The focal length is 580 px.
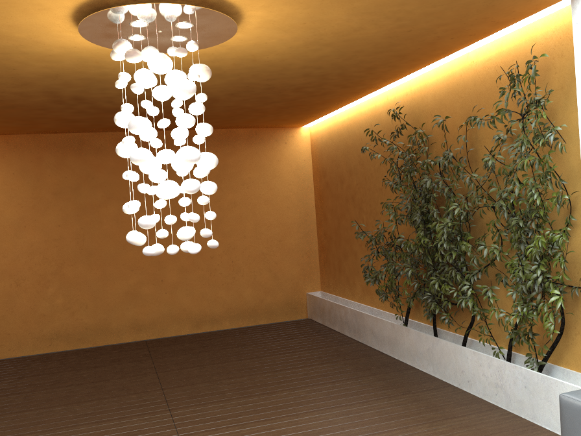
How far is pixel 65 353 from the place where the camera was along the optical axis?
766 cm

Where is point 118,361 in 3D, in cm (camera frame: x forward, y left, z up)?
(703, 210, -176)

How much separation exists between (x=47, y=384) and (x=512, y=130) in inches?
211

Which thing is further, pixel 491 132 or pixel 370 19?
pixel 491 132

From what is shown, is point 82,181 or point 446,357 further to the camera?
point 82,181

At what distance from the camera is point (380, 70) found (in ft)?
18.3

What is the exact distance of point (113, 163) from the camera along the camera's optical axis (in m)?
8.15

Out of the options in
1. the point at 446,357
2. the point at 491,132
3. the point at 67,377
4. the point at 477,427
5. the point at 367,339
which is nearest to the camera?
the point at 477,427

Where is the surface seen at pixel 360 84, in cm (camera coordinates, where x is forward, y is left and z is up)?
(613, -75, 142)

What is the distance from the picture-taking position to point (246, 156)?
8752 mm

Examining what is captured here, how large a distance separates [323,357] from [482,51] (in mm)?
3657

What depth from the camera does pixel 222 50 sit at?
14.8ft

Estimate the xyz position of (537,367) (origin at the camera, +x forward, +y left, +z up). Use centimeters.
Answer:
(433, -186, -112)

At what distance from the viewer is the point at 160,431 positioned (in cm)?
464

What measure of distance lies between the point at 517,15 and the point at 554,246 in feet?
5.51

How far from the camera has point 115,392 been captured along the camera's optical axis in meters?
5.78

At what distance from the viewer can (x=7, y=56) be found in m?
4.23

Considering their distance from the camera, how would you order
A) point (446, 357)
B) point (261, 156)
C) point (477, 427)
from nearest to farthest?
point (477, 427), point (446, 357), point (261, 156)

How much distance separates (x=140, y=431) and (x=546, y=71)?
4.21 m

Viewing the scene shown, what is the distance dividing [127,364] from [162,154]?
4.12m

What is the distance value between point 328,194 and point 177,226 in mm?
2263

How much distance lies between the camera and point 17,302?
7751 millimetres
